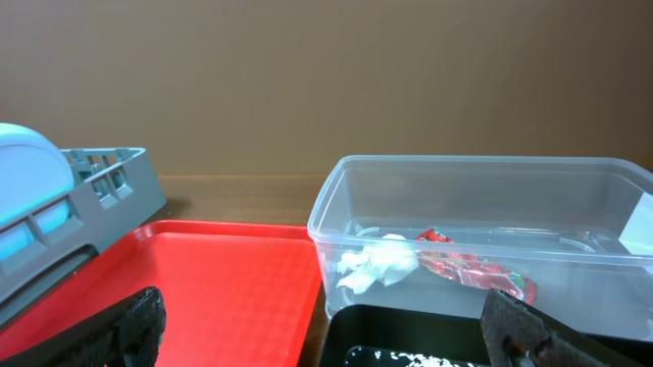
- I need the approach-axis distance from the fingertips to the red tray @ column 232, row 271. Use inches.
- The red tray @ column 232, row 271: 9.5 inches.
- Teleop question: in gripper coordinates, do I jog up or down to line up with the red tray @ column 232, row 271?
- The gripper should go down.
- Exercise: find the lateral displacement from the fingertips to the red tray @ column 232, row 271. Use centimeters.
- Around 11.1 centimeters to the left.
